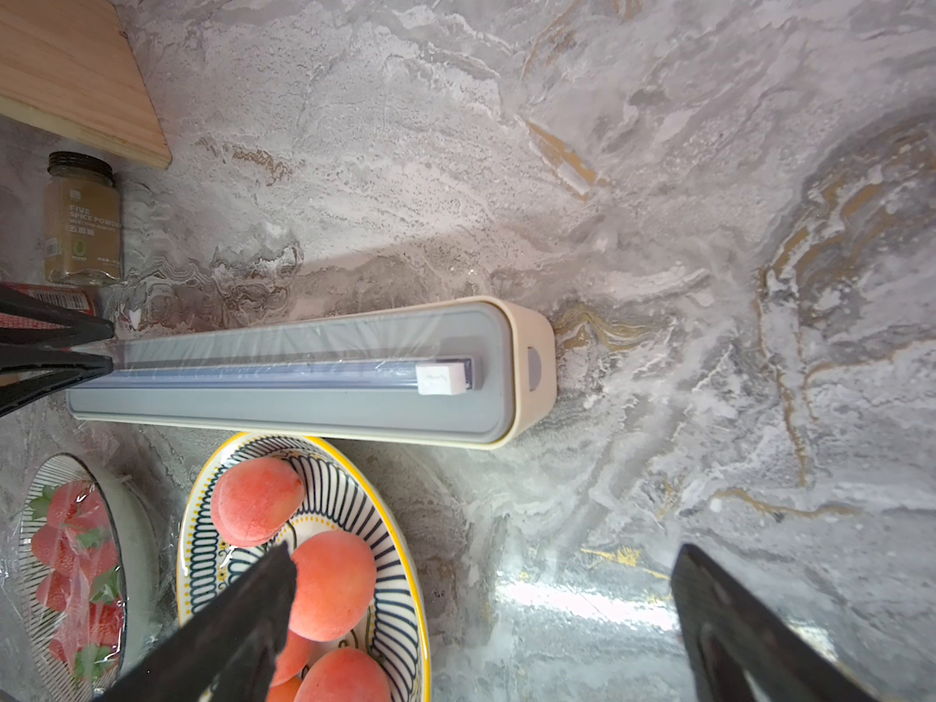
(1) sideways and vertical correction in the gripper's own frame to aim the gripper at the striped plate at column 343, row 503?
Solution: 8 centimetres left; 10 centimetres down
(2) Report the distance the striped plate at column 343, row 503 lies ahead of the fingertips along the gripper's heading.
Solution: Roughly 11 centimetres
